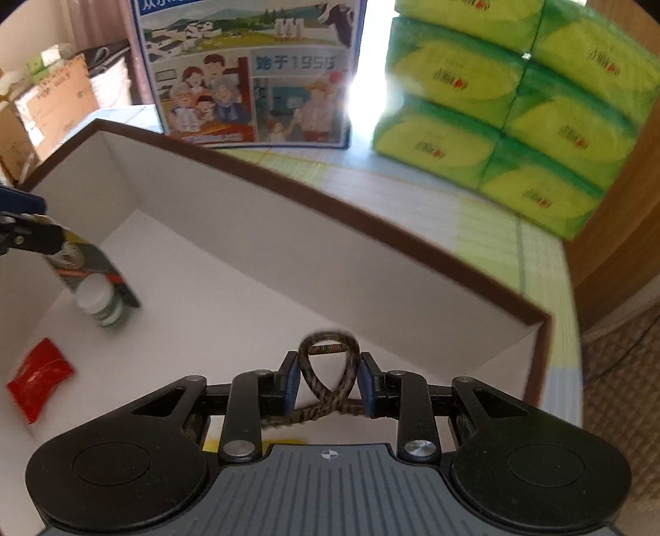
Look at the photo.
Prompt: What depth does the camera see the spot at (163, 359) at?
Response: 19.5 centimeters

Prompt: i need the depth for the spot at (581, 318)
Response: 56.0 centimeters

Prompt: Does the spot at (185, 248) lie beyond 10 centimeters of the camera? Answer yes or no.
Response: yes

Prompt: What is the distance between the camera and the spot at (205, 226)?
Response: 20.6 centimeters

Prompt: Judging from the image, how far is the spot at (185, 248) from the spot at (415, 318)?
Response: 19.5 centimeters

